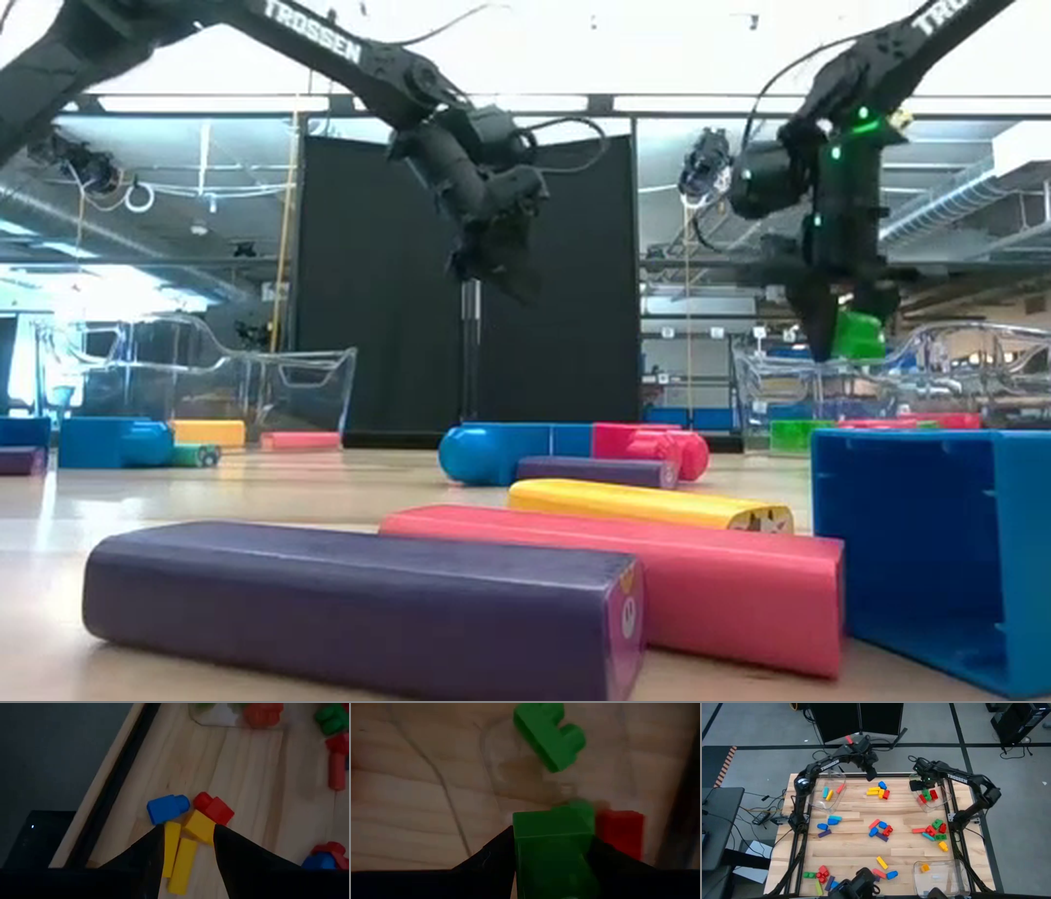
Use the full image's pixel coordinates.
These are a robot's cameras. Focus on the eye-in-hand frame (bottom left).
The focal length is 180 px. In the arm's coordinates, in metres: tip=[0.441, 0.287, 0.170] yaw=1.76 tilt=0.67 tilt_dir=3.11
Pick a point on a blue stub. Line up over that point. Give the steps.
Blue stub: at (167, 807)
Where the gripper would land: (164, 847)
Gap right in the image ≈ 0.000 m
Gap up in the image ≈ 0.052 m
Image right, in the arm's axes = (cos(yaw), sin(yaw)) = (cos(1.76), sin(1.76)) = (-0.188, 0.982)
Image up, in the arm's axes = (-sin(yaw), cos(yaw)) = (-0.982, -0.188)
Move = gap right * image right + gap up * image up = 0.000 * (-0.188, 0.982) + 0.052 * (-0.982, -0.188) = (-0.051, -0.010) m
Target = tip + move = (0.441, 0.287) + (-0.051, -0.010) = (0.390, 0.277) m
Length of the move = sqrt((-0.051)^2 + (-0.010)^2) = 0.052 m
Lined up to begin with (within 0.02 m)? 0.052 >= 0.02, so no
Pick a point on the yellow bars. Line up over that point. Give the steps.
Yellow bars: at (180, 858)
Where the gripper would land: (164, 847)
Gap right in the image ≈ 0.021 m
Gap up in the image ≈ -0.015 m
Image right, in the arm's axes = (cos(yaw), sin(yaw)) = (cos(1.76), sin(1.76)) = (-0.188, 0.982)
Image up, in the arm's axes = (-sin(yaw), cos(yaw)) = (-0.982, -0.188)
Move = gap right * image right + gap up * image up = 0.021 * (-0.188, 0.982) + (-0.015) * (-0.982, -0.188) = (0.011, 0.023) m
Target = tip + move = (0.441, 0.287) + (0.011, 0.023) = (0.452, 0.310) m
Length of the move = sqrt(0.011^2 + 0.023^2) = 0.025 m
Lined up to begin with (within 0.02 m)? 0.025 >= 0.02, so no
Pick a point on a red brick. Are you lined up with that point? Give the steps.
Red brick: at (214, 807)
Where the gripper would land: (164, 847)
Gap right in the image ≈ 0.070 m
Gap up in the image ≈ 0.055 m
Image right, in the arm's axes = (cos(yaw), sin(yaw)) = (cos(1.76), sin(1.76)) = (-0.188, 0.982)
Image up, in the arm's axes = (-sin(yaw), cos(yaw)) = (-0.982, -0.188)
Move = gap right * image right + gap up * image up = 0.070 * (-0.188, 0.982) + 0.055 * (-0.982, -0.188) = (-0.067, 0.058) m
Target = tip + move = (0.441, 0.287) + (-0.067, 0.058) = (0.374, 0.345) m
Length of the move = sqrt((-0.067)^2 + 0.058^2) = 0.089 m
Lined up (within 0.02 m)? 0.089 >= 0.02, so no
